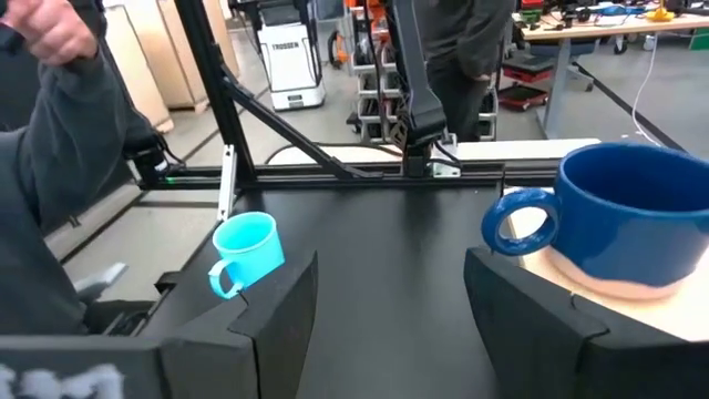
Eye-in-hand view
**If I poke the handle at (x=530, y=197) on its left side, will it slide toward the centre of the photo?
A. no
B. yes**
A. no

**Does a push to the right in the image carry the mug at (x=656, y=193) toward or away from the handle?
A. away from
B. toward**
A. away from

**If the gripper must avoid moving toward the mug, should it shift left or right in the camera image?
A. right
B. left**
B. left

